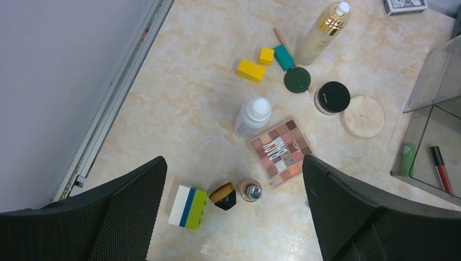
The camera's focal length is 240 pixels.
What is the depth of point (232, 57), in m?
0.474
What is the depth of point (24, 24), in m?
0.273
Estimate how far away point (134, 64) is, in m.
0.473
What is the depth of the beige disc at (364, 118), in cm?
48.6
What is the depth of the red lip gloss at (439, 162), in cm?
46.5
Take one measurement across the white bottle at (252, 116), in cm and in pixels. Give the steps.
Real size ≈ 4.0 cm
Edges: (242, 106), (262, 126)
Size in the image = √((262 - 242)² + (126 - 106)²) = 28 px
